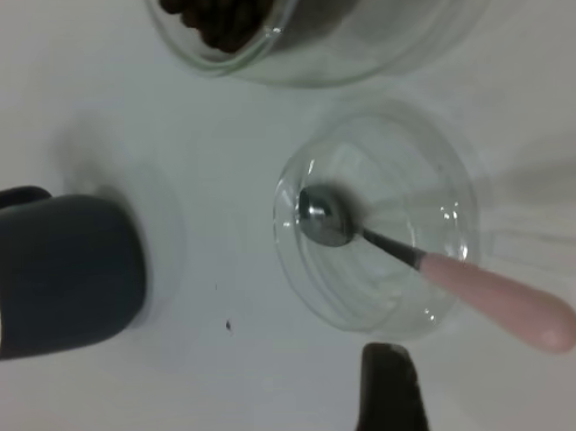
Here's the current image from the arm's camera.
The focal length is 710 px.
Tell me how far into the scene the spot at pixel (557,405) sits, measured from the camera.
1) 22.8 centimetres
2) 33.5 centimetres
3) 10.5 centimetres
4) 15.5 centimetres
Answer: 1)
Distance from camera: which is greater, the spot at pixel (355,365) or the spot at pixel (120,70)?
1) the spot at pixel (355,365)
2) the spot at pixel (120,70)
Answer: 2)
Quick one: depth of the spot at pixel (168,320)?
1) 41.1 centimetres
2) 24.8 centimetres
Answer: 1)
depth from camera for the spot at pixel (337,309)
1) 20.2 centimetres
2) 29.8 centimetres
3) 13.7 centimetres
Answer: 2)
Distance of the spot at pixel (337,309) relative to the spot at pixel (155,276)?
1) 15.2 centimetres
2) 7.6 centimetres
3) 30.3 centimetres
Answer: 1)
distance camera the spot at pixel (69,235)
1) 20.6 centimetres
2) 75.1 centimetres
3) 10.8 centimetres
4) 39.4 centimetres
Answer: 4)
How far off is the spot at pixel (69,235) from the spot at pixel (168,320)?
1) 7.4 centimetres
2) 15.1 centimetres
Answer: 1)
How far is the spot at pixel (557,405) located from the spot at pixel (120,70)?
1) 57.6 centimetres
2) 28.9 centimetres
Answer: 2)
